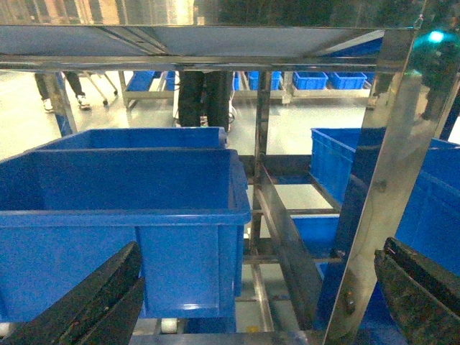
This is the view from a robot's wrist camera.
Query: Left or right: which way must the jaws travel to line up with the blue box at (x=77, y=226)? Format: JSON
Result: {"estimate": "left"}
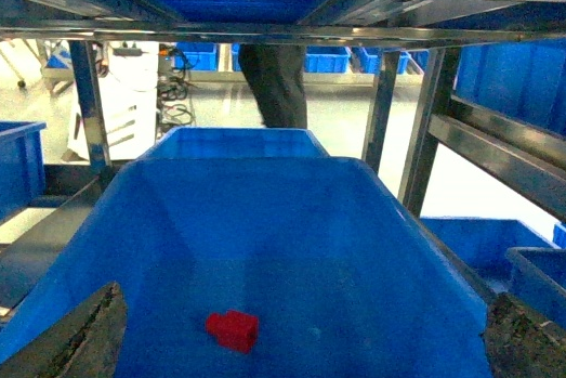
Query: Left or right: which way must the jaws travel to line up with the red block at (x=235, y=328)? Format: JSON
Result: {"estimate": "left"}
